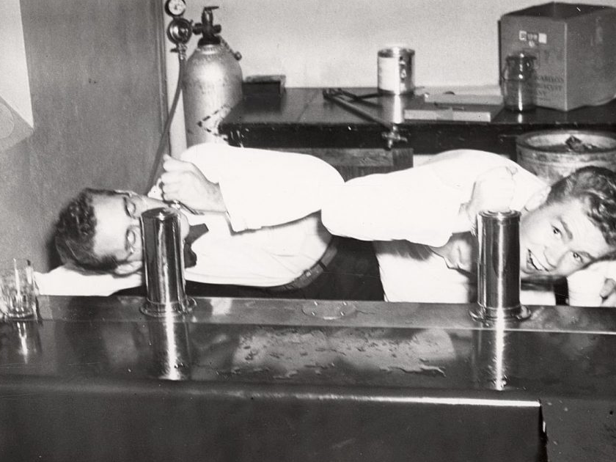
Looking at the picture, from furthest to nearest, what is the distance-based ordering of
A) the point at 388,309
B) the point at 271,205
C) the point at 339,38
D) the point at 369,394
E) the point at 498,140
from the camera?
the point at 339,38 > the point at 498,140 > the point at 271,205 > the point at 388,309 > the point at 369,394

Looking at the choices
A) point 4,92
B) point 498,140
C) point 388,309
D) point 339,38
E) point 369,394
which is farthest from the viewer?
point 339,38

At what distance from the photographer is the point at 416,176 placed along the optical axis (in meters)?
1.79

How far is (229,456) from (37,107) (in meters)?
1.54

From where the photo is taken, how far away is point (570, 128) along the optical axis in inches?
113

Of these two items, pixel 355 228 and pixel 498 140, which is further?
pixel 498 140

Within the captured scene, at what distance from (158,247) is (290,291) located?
2.65 feet

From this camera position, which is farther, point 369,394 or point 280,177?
point 280,177

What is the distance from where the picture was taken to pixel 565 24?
2891 millimetres

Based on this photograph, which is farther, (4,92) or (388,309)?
(4,92)

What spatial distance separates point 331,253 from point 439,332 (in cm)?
70

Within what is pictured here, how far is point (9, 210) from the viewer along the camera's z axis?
7.22ft

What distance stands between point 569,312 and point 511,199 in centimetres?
23

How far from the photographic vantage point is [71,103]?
2.63 metres

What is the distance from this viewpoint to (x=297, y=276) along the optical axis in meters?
2.08

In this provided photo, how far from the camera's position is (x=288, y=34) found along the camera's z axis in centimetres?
363

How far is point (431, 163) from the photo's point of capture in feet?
7.38

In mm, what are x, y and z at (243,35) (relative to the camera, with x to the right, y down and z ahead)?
(-273, -833, 3637)

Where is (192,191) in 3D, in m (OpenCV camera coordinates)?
(-0.25, -0.08, 1.82)

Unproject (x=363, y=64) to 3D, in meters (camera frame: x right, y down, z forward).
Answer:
(0.24, -0.71, 3.64)

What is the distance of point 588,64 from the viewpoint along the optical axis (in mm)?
3022

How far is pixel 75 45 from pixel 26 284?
4.75 ft

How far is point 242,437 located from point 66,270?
3.21ft
